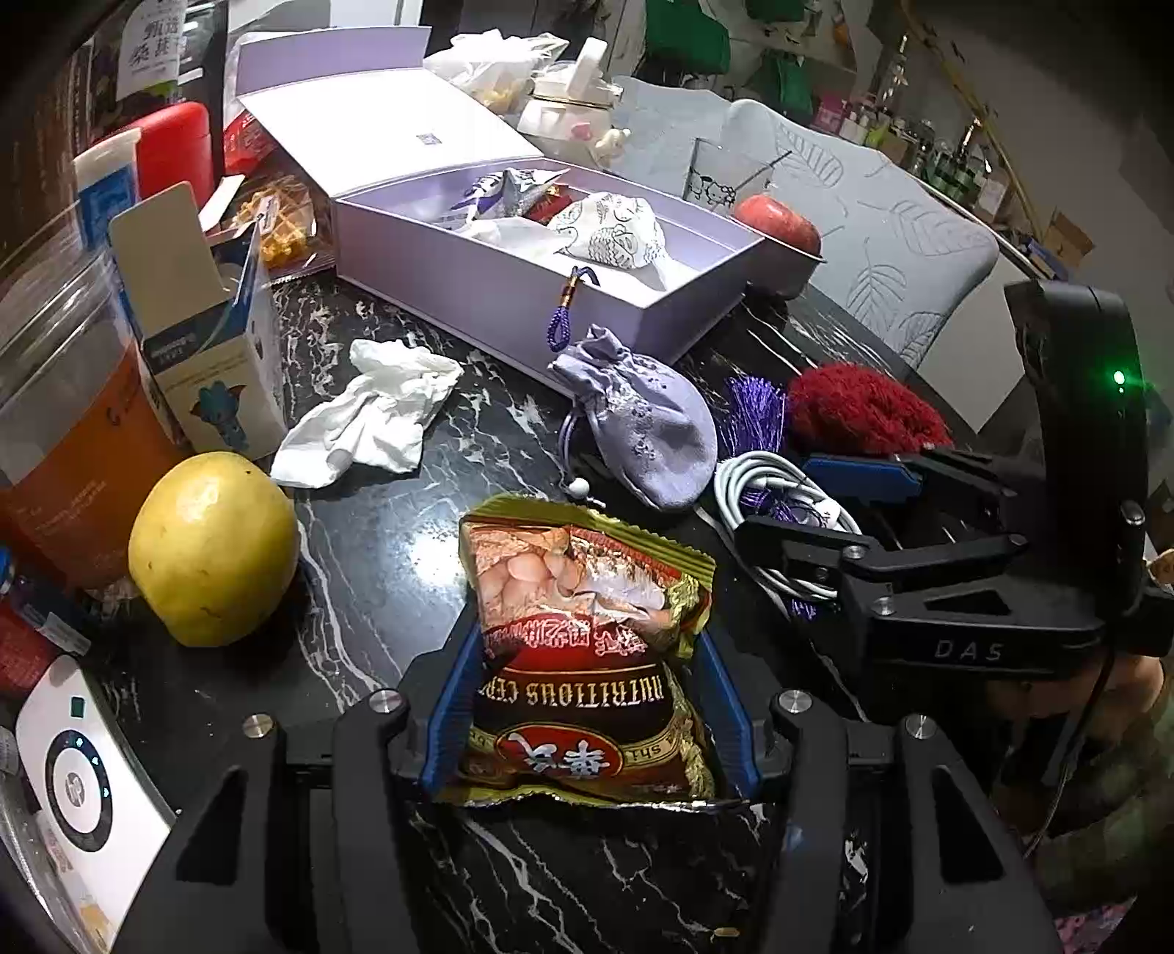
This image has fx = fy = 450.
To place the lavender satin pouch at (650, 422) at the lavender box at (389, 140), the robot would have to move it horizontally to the left in the image.
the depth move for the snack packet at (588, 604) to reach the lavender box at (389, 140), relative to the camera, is farther
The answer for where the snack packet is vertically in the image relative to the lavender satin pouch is down.
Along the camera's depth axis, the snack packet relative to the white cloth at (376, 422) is closer.
